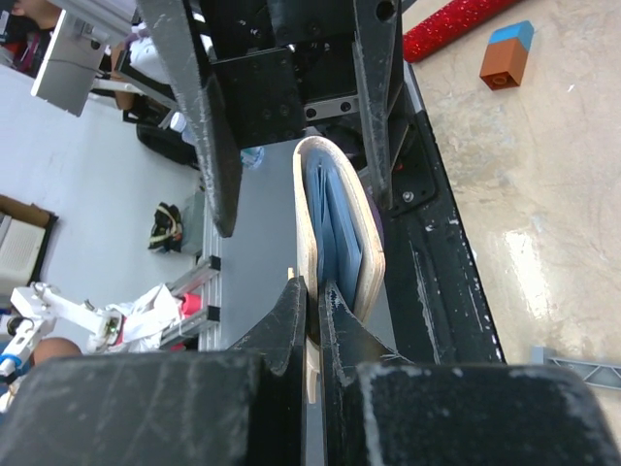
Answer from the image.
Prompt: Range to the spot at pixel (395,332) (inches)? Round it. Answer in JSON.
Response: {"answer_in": 17}

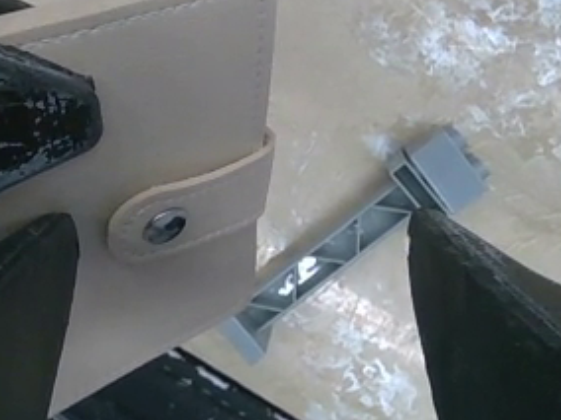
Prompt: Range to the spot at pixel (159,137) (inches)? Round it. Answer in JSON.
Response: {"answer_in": 6}

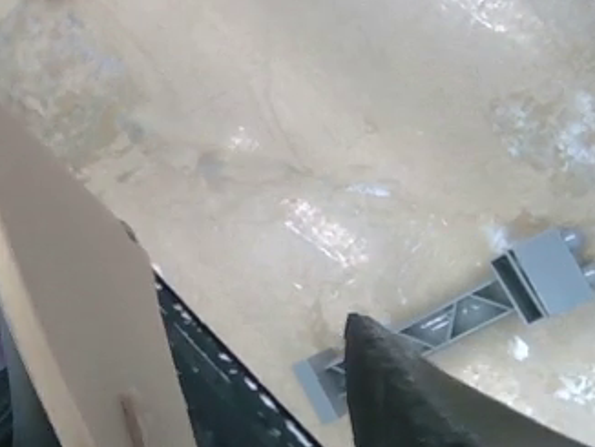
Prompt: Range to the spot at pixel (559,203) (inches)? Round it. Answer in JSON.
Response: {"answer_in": 13}

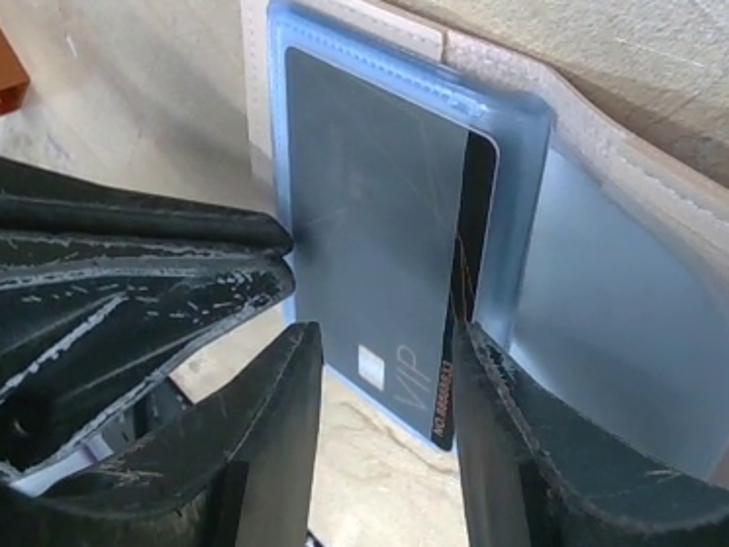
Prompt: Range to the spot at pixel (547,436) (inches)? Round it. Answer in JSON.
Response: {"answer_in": 3}

